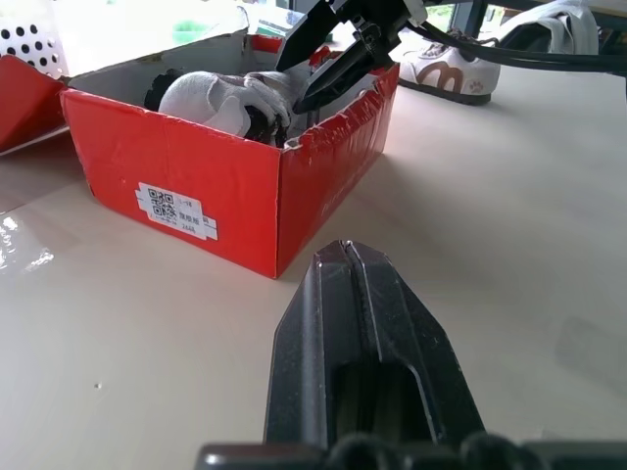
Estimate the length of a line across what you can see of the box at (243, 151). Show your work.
Actual size ~ 18.1 cm
Edge pixels: (62, 111), (360, 177)
Size in the image = sqrt((360 - 62)**2 + (177 - 111)**2) = 305 px
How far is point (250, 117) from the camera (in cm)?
23.0
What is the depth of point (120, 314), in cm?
17.7
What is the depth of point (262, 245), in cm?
19.2
